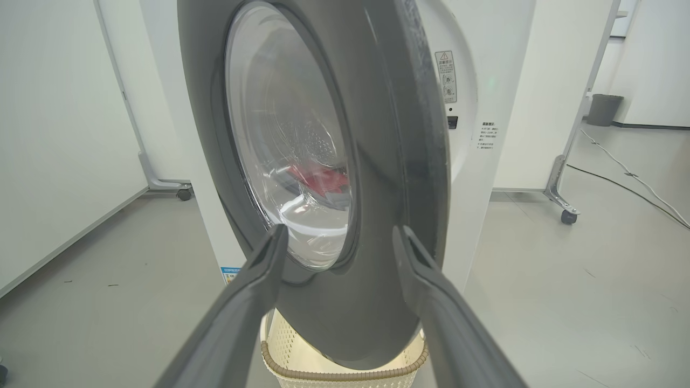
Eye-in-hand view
I'd like the distance from the camera to the dark bin at (602, 109).
Answer:
246.5 centimeters.
Looking at this photo, would you say pixel (563, 68) is nearer to the camera than pixel (345, 294)?
Answer:
No.
What is the distance between the camera and pixel (370, 143)?
Answer:
13.3 centimeters.
which is nearer, pixel (629, 43) or pixel (480, 202)
Answer:
Pixel (480, 202).
Pixel (521, 266) is how far from the camera?
Answer:
80.4 centimeters.
Under 100 centimeters from the camera, pixel (498, 143)?
Answer:
Yes.
Find the real distance, not the image one, between the dark bin at (602, 109) and pixel (629, 43).
Answer:
62.2 centimeters.
